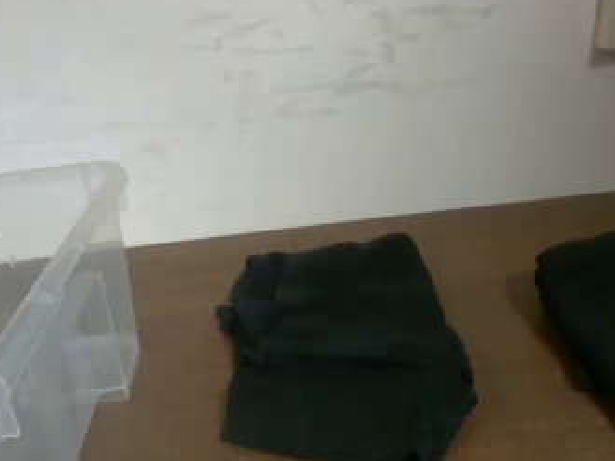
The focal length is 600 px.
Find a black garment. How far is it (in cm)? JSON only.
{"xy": [352, 380], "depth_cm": 35.6}
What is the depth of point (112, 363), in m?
0.386
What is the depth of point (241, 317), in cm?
44.2
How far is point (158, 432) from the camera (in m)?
0.367
